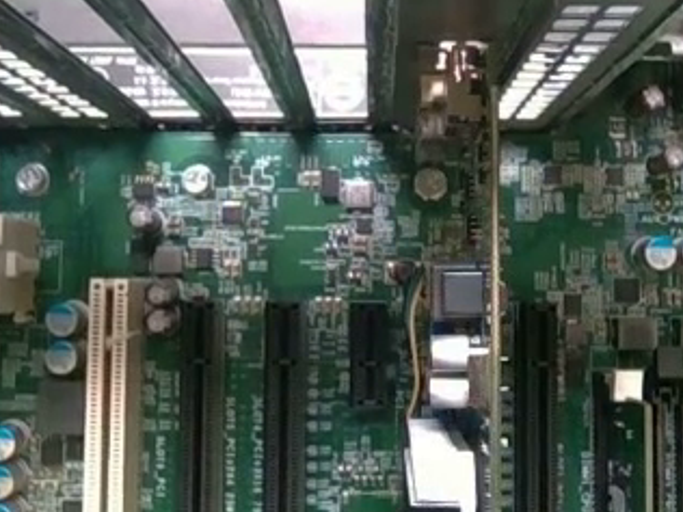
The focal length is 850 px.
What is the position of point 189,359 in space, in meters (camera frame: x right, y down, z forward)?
(-0.037, 0.025, 0.212)

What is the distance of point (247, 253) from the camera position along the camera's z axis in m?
0.215

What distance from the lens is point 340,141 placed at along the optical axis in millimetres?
215

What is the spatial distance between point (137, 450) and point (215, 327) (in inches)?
1.38

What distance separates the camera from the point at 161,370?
214 millimetres

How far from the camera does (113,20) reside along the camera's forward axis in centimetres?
13.1

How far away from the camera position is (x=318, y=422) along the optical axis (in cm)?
21.2

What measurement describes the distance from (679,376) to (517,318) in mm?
40

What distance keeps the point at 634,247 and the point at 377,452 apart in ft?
0.269

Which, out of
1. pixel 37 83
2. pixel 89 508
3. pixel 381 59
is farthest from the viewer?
pixel 89 508

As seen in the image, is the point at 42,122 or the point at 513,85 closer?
the point at 513,85

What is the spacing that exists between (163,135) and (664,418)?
0.471ft

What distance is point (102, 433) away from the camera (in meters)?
0.204

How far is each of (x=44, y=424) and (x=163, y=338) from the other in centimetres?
3.5

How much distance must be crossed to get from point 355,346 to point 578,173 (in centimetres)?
7.1

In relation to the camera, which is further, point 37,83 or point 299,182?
point 299,182

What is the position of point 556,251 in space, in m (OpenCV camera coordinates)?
(0.054, -0.001, 0.212)

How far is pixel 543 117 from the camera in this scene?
198 mm

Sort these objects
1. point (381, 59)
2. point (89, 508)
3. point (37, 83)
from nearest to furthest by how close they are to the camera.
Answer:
point (381, 59) → point (37, 83) → point (89, 508)

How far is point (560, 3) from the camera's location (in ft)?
0.384

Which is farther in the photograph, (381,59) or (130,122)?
(130,122)

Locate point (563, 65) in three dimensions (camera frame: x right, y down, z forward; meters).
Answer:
(0.041, -0.035, 0.154)

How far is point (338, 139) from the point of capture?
215 mm
